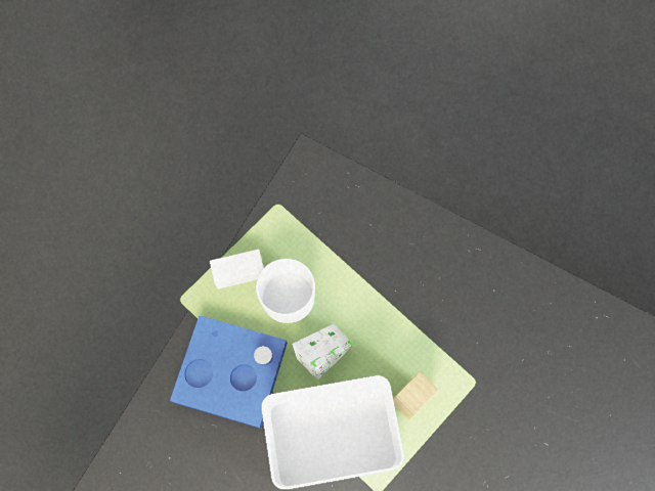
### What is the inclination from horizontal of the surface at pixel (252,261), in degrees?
0

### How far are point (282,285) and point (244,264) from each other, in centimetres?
7.7

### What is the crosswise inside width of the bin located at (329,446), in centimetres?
12.8

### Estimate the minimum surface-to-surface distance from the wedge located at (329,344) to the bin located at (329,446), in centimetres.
2.4

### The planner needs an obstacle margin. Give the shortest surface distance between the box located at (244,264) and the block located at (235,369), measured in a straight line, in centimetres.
5.6

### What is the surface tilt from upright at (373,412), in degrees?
90

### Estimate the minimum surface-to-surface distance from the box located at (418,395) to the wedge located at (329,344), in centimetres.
10.8

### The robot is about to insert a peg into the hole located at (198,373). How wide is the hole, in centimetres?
4.5

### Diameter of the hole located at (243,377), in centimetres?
4.3

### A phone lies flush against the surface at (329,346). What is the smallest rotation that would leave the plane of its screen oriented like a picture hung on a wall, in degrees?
31

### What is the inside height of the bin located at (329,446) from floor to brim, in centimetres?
11.8

